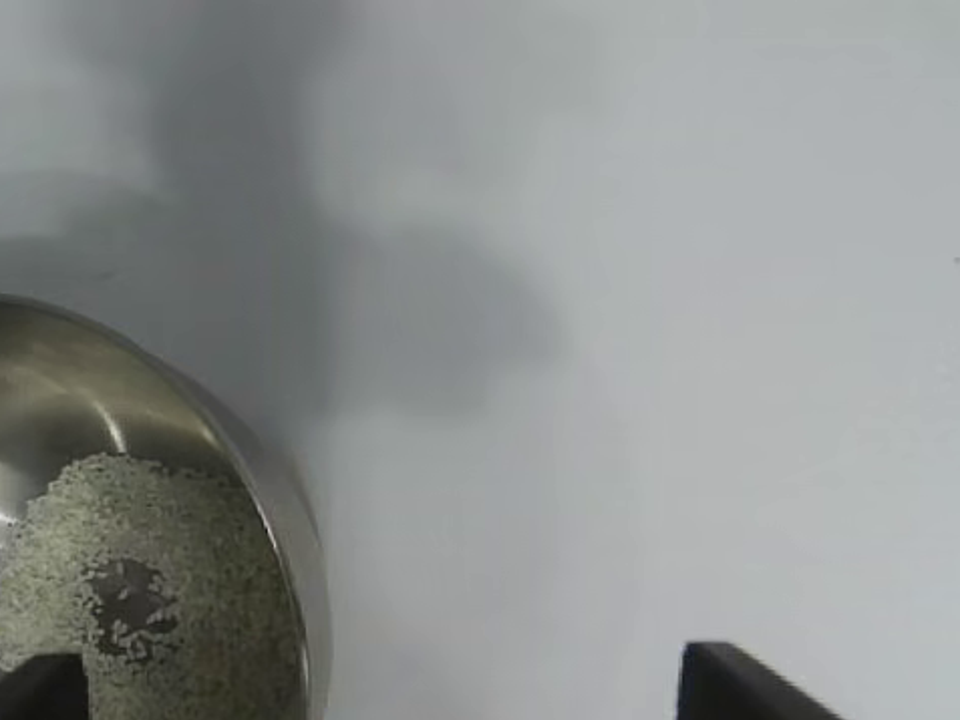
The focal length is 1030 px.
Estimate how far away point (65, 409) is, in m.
0.352
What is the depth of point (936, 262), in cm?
29.0
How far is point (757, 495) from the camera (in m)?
0.305
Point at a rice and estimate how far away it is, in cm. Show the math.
Position in the image: (139, 568)
Opposite edges: (31, 501), (280, 711)
Size in the image = √((280 - 31)² + (711 - 501)²) = 326 px
Real size ≈ 11.7 cm
Distance = focal length × real size / size in the image = 1030 × 11.7 / 326 = 37.0 cm
